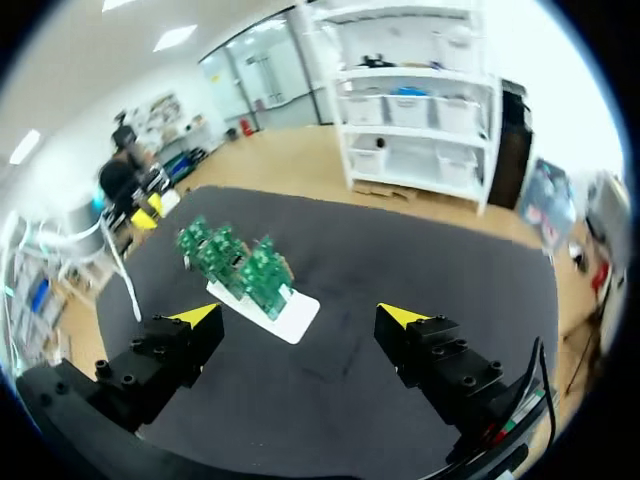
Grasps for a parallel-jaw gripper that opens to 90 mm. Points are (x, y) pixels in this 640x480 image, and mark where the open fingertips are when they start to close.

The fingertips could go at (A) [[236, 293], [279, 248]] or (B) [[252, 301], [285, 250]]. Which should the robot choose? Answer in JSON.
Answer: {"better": "A", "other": "slips"}

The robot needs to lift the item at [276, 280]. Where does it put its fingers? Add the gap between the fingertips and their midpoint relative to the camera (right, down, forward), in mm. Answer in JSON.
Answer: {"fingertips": [[241, 295], [276, 247]], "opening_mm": 74, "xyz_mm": [-54, 44, 242]}

